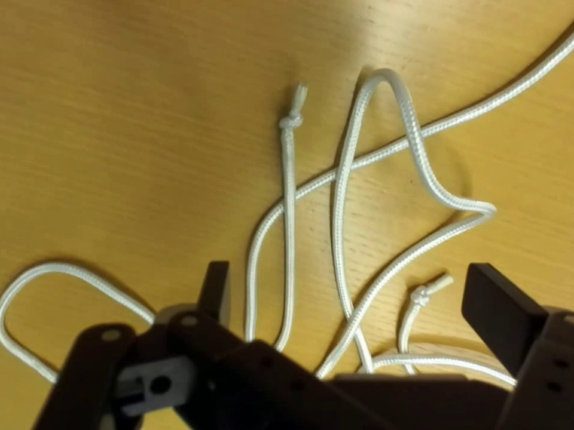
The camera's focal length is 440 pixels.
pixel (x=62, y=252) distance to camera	26.5 centimetres
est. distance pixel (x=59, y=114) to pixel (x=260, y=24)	12.0 centimetres
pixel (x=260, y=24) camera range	22.1 centimetres
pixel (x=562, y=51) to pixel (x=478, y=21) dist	4.4 centimetres
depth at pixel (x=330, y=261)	26.9 centimetres
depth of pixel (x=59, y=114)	23.5 centimetres
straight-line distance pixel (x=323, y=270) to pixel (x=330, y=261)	0.7 centimetres
